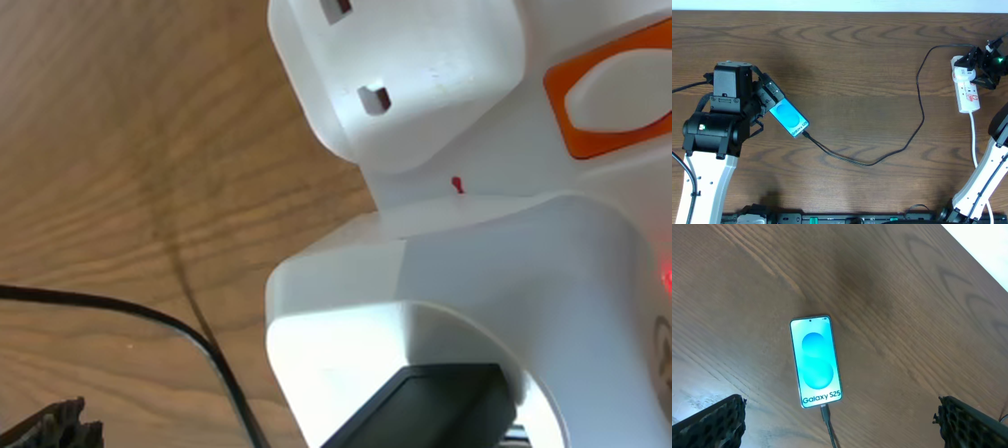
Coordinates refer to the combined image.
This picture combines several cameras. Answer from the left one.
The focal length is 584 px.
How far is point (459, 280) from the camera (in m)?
0.077
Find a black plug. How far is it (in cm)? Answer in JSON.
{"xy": [406, 445], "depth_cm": 6.3}
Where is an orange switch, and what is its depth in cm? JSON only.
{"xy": [629, 83], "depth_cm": 8.4}
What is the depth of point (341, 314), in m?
0.087
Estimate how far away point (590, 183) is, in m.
0.091
